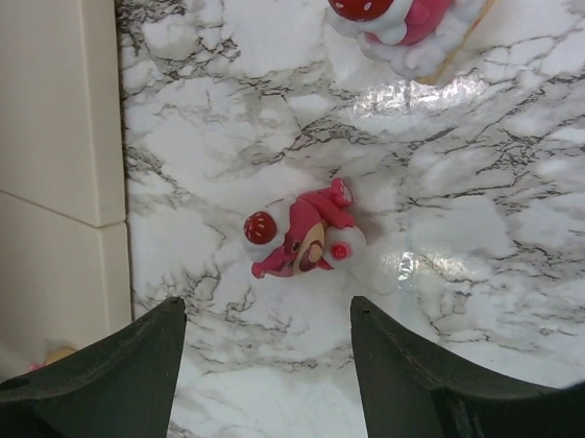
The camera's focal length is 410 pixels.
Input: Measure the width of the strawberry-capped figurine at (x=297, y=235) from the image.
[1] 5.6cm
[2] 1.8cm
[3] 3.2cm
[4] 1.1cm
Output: 3
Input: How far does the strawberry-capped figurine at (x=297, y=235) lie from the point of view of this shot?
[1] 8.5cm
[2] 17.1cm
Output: 2
